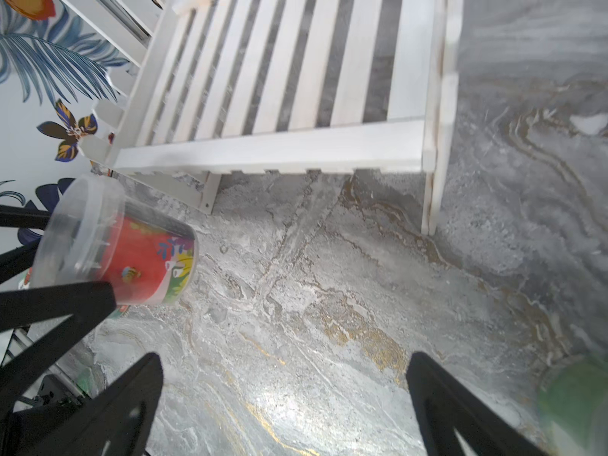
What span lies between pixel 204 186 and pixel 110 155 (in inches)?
5.15

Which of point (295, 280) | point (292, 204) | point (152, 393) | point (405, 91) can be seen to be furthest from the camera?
point (292, 204)

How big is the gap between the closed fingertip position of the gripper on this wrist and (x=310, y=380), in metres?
0.18

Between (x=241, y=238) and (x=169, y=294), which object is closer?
(x=169, y=294)

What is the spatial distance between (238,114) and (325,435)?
272mm

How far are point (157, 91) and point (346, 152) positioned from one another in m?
0.24

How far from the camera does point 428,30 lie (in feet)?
0.49

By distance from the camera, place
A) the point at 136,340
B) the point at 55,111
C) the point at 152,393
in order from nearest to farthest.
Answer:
the point at 152,393 → the point at 136,340 → the point at 55,111

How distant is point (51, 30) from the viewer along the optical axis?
0.51 metres

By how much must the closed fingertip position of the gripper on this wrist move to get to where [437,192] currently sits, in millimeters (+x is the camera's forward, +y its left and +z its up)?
(64, -86, 69)

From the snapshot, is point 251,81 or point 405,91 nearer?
point 405,91

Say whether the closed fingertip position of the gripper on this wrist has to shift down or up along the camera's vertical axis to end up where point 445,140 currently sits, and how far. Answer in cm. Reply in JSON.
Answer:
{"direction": "up", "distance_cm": 8.3}

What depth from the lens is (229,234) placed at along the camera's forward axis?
0.34m

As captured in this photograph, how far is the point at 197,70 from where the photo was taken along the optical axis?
0.24 m

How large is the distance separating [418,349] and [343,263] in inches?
3.77

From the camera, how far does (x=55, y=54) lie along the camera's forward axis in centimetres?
52.1

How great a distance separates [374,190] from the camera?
0.28 m

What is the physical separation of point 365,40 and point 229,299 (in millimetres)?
281

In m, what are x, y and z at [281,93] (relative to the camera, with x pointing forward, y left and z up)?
(0.188, 0.018, 0.094)

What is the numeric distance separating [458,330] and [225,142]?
0.761 ft

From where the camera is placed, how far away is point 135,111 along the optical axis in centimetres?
25.6

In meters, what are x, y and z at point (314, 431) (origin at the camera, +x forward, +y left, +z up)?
(0.241, -0.008, -0.175)

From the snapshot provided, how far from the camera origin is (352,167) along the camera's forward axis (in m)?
0.14

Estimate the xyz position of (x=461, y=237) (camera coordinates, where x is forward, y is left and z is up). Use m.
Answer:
(0.236, -0.138, -0.008)

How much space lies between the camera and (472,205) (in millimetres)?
239

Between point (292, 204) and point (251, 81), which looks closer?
point (251, 81)

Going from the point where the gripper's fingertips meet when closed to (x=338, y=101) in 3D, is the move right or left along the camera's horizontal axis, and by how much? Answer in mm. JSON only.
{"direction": "right", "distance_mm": 27}
